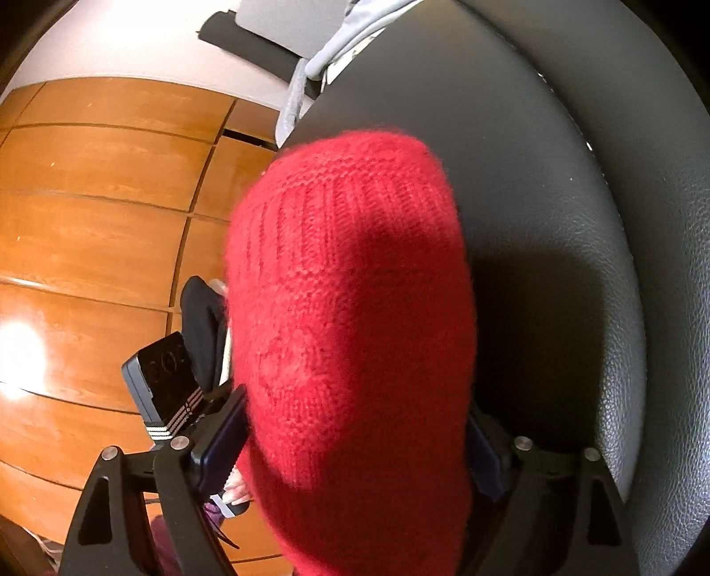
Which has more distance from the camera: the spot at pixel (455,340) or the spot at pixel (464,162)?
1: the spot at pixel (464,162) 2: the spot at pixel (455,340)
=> 1
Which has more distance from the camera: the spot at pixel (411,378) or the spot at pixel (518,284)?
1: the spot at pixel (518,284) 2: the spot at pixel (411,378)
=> 1
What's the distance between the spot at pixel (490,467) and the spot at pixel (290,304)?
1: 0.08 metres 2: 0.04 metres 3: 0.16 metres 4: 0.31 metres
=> 1
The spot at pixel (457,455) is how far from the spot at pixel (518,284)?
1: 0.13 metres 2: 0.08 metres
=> 2
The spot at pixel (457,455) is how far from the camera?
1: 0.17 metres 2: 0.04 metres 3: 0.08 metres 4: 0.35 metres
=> 3
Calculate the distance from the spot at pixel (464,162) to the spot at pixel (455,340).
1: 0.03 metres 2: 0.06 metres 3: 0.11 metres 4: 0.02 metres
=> 3
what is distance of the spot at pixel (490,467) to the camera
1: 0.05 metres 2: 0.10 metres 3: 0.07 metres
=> 3
